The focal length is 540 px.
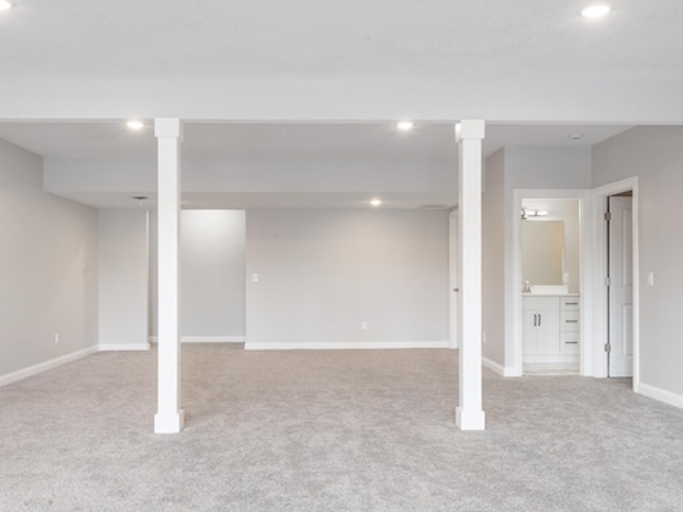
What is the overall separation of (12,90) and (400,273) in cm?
574

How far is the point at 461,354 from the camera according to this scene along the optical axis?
404 centimetres

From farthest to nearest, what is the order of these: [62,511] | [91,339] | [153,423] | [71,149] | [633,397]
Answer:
[91,339] → [71,149] → [633,397] → [153,423] → [62,511]

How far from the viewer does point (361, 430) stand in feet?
12.6

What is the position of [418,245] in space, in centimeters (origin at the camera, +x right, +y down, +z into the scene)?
(117, -15, 832)

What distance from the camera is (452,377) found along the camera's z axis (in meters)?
5.91

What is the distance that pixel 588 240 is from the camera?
5.93m

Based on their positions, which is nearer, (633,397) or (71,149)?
(633,397)

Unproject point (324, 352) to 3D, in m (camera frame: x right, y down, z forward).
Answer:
(-0.25, 1.39, 7.70)

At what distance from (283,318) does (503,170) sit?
394 cm

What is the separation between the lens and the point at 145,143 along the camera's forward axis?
5565 mm

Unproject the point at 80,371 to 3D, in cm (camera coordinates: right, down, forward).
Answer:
(-304, 134, 615)

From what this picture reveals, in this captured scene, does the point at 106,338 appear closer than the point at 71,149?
No

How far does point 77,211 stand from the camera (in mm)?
7136

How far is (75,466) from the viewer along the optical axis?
3071 mm

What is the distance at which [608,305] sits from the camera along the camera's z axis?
19.3 feet

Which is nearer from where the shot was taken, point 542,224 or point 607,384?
point 607,384

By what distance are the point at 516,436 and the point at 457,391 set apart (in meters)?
1.44

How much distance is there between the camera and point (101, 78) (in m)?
3.80

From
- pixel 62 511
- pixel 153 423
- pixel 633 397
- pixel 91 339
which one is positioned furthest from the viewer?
pixel 91 339

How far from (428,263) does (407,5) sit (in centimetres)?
576

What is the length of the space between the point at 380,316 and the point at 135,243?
386cm

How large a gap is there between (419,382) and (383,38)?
358 centimetres
